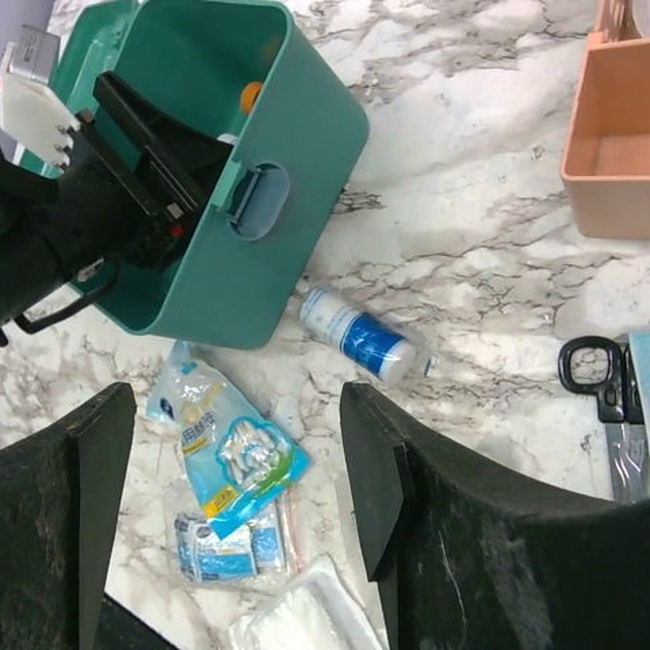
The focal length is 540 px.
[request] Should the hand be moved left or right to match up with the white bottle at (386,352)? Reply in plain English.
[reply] My answer: right.
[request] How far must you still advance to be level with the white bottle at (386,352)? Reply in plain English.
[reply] 11.8 cm along the approach axis.
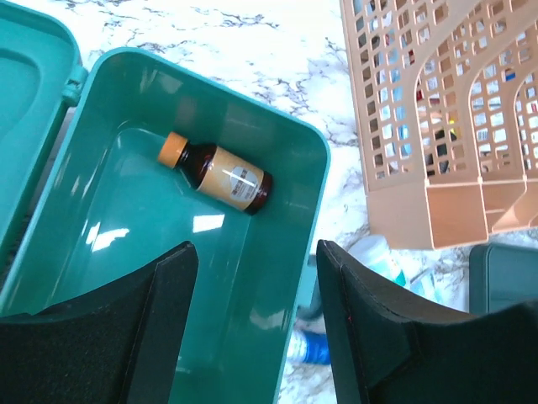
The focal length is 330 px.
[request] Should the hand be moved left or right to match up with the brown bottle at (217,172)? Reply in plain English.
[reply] My answer: left.
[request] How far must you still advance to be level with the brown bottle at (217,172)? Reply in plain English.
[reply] 11.8 cm along the approach axis.
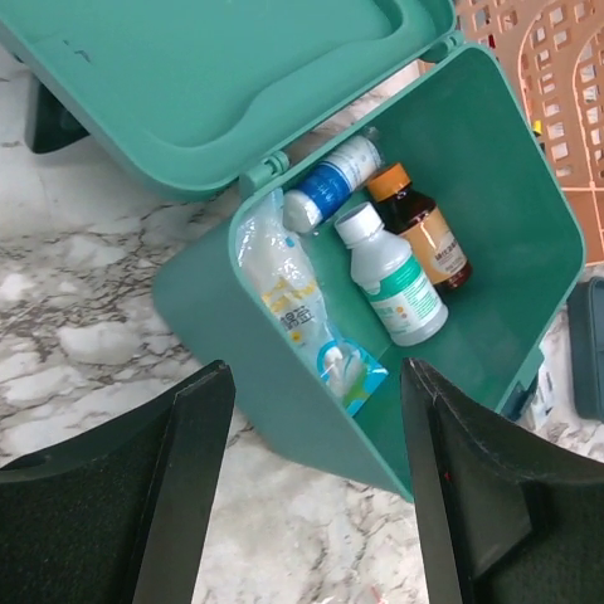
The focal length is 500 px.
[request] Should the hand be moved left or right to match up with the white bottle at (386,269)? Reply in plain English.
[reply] My answer: right.
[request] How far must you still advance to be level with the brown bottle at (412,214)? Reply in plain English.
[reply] 19.2 cm along the approach axis.
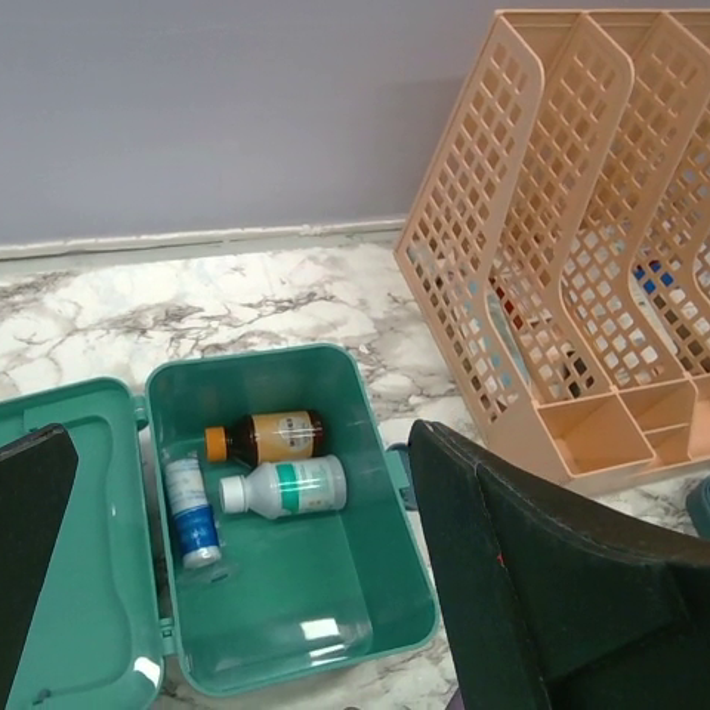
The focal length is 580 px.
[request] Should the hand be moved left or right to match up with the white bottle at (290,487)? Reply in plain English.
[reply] My answer: right.
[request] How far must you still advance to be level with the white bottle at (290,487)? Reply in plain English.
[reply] 13.6 cm along the approach axis.
